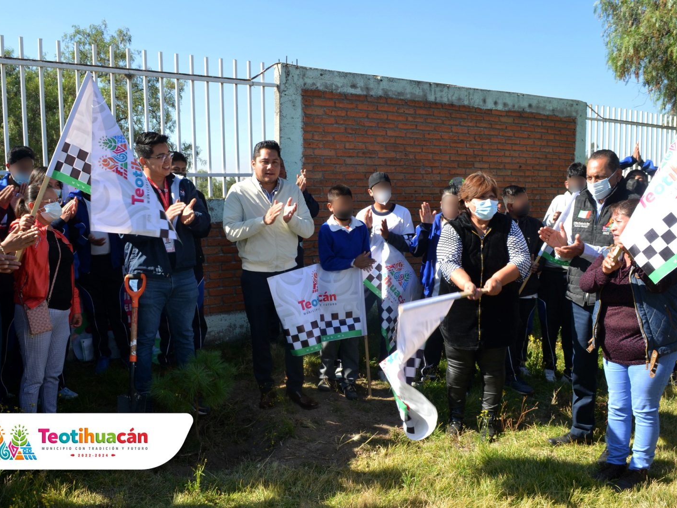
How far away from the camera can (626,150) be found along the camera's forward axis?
1050cm

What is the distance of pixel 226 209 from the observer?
488 centimetres

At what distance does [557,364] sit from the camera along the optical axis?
6126mm

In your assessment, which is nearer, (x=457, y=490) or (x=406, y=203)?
(x=457, y=490)

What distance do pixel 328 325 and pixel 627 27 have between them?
11687mm

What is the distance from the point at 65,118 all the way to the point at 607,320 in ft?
17.3

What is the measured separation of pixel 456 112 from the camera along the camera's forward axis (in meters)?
8.37

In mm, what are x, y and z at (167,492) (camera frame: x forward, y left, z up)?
(3552, 1104, -1535)

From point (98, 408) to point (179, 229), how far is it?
1.69m

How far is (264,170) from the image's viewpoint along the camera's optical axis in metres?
4.91

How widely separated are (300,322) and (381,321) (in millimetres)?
1042

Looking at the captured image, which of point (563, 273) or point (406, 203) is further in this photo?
point (406, 203)

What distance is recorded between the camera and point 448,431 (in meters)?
4.37

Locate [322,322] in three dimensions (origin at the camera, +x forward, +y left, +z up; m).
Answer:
(5.13, 0.15, -0.63)

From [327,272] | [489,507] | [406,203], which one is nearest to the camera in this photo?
[489,507]

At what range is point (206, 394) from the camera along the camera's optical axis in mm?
4237

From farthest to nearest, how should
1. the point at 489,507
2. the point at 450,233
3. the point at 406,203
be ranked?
the point at 406,203, the point at 450,233, the point at 489,507

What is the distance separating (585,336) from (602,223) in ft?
2.95

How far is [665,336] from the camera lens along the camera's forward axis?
3433 mm

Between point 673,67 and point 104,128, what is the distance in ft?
42.3

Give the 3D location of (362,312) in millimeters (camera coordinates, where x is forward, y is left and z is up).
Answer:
(5251, -226, -549)

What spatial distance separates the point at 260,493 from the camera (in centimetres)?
352

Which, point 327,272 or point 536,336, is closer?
point 327,272
